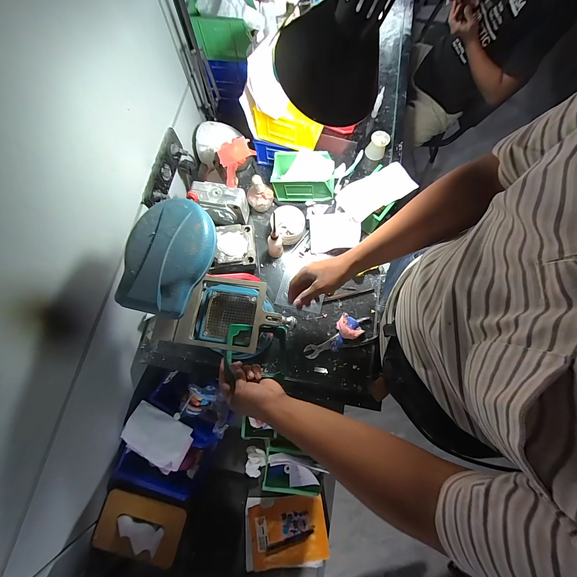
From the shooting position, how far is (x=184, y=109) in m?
0.720

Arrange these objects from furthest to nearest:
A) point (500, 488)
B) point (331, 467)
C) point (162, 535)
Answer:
point (162, 535) → point (331, 467) → point (500, 488)

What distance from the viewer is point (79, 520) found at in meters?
0.553

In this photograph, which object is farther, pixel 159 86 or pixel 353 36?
pixel 159 86

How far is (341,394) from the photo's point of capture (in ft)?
1.987

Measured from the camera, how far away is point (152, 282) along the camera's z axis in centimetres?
37.1

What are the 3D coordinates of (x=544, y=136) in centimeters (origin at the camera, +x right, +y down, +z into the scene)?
(28.9, -17.2, 27.4)

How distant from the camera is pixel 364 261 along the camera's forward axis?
44.1cm

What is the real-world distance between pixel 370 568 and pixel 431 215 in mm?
1585

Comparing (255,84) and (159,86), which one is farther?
(159,86)

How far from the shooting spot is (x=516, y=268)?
9.38 inches

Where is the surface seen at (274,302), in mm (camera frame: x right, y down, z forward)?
(-39, 39, 663)

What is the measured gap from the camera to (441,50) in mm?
1031

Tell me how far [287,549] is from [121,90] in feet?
4.245

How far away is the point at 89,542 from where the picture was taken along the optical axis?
579mm

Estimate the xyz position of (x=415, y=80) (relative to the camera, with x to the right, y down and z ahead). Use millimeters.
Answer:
(578, -946, 1102)

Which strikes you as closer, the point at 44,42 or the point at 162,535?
the point at 44,42

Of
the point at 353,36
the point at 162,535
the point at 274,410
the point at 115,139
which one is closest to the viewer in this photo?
the point at 353,36

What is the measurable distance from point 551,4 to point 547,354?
131.0 centimetres

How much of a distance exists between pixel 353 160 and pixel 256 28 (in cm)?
40.1

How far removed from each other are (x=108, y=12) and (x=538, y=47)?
1.294 metres

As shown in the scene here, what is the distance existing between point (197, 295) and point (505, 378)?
1.482 ft

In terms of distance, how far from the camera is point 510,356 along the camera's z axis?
0.712 feet
